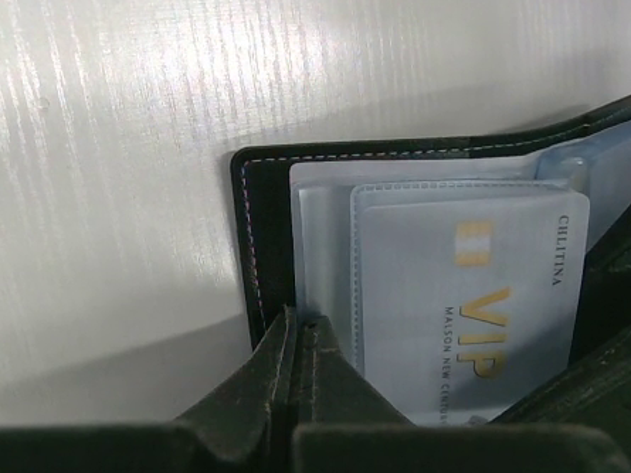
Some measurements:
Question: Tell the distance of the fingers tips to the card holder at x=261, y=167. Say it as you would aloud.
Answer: four centimetres

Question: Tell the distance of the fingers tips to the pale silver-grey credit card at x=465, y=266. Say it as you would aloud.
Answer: four centimetres

